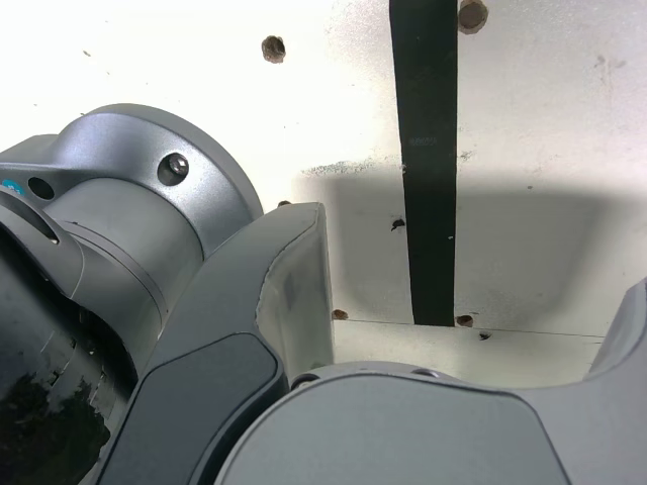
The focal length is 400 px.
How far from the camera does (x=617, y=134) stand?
12.8 cm

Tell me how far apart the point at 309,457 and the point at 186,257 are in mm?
127

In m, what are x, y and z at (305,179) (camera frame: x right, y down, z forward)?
(-0.006, -0.027, 0.166)

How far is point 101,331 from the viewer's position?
0.12 meters

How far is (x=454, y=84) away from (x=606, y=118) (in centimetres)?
4.9

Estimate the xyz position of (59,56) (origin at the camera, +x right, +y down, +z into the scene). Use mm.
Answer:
(-105, -75, 157)

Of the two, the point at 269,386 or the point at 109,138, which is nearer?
the point at 269,386

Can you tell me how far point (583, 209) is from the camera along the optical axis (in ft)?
0.48

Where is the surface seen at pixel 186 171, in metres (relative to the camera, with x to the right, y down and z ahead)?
(-0.054, -0.029, 0.159)

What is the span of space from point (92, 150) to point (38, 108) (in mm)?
44

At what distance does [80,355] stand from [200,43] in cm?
11.2

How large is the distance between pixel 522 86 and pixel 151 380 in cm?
13.3

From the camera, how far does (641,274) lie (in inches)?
6.19

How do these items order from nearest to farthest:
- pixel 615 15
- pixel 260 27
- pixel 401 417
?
pixel 401 417 < pixel 615 15 < pixel 260 27

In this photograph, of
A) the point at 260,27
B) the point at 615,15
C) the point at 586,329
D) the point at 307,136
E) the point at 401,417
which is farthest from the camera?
the point at 586,329

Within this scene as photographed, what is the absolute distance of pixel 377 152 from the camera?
0.15 metres

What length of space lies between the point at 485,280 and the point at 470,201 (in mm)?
43

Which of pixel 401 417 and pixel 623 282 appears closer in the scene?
pixel 401 417

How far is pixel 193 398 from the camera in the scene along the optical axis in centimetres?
6.5

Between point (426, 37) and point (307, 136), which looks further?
point (307, 136)

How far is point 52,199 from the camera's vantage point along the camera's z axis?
16.6 cm

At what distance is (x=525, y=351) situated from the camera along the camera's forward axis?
200mm

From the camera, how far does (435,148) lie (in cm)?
14.5
